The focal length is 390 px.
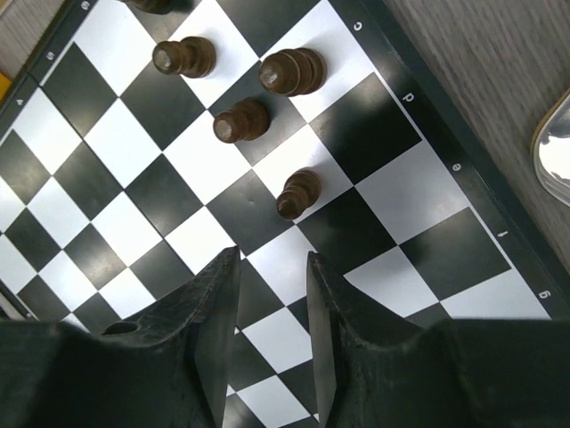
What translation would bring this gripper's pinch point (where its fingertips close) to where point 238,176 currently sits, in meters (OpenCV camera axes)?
(-0.015, -0.034, 0.023)

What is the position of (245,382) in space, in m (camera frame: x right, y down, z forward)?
(-0.023, 0.096, 0.218)

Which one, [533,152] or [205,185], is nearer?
[533,152]

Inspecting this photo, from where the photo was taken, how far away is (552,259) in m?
0.151

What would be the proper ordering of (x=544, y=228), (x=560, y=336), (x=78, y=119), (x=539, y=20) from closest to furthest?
(x=560, y=336) → (x=539, y=20) → (x=544, y=228) → (x=78, y=119)

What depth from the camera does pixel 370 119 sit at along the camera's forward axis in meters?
0.148

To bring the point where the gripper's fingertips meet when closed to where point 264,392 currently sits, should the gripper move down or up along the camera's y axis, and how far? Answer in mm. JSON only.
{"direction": "down", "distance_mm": 84}

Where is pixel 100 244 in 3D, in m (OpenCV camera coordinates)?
(-0.102, 0.017, 0.210)

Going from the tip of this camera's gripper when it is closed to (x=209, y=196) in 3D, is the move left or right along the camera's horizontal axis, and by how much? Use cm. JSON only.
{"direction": "left", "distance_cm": 3.0}

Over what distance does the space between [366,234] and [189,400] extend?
11.3 cm

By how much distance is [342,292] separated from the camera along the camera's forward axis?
0.325ft

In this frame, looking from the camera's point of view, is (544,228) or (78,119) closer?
(544,228)

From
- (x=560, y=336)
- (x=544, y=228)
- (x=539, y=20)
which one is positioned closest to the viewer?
(x=560, y=336)

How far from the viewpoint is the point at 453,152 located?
0.145m

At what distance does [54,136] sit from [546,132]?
0.723ft

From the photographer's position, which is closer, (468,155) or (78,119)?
(468,155)

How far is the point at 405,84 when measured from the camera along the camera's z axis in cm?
14.1

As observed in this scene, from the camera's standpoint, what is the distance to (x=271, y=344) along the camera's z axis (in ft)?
0.663

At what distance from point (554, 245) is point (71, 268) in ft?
0.811

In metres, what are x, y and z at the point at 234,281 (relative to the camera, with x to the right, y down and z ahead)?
(-0.018, 0.023, 0.134)

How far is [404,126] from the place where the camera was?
146mm

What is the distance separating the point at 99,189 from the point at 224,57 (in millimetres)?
97

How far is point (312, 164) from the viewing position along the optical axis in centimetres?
16.1

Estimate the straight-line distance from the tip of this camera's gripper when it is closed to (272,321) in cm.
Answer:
6.0

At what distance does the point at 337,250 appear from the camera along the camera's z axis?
172 mm

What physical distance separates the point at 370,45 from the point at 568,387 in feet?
0.433

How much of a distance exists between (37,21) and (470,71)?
20.5cm
